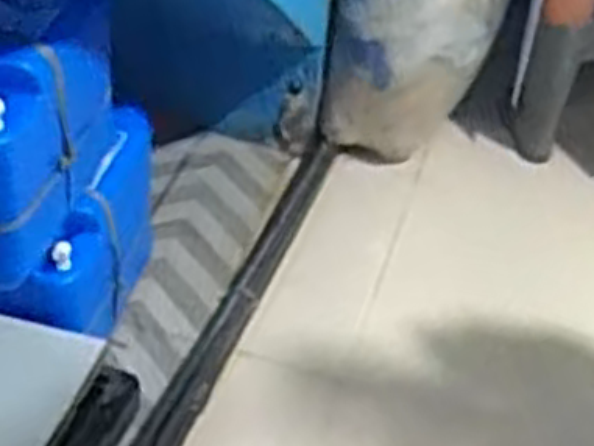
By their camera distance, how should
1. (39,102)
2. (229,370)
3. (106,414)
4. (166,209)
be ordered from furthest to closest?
(166,209) → (229,370) → (106,414) → (39,102)

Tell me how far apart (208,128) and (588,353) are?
1117mm

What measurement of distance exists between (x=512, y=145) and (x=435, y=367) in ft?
2.282

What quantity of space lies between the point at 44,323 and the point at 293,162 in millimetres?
904

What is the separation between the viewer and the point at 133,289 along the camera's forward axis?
7.180ft

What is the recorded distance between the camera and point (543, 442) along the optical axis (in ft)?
6.599

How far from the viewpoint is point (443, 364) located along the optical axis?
2.116 meters

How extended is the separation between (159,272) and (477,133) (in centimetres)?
82.8

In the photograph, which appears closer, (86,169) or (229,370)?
(86,169)

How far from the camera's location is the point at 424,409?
207.6 cm

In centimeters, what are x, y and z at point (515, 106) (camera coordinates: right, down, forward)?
(50.0, -26.7, 251.8)

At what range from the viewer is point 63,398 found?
67.57 inches

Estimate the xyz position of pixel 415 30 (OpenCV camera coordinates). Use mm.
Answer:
(257, -417, 2359)

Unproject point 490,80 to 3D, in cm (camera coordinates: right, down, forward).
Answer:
(44.0, -32.5, 249.3)

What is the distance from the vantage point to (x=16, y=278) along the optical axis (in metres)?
1.656

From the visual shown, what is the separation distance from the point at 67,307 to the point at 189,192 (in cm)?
73.3

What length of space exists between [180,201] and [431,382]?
71.0 centimetres

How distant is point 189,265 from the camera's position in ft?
7.438

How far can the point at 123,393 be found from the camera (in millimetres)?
1732

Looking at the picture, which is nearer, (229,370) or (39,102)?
(39,102)

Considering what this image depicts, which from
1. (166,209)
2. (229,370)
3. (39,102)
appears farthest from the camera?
(166,209)

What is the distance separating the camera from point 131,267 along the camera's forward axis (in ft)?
7.102

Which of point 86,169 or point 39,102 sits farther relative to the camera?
point 86,169
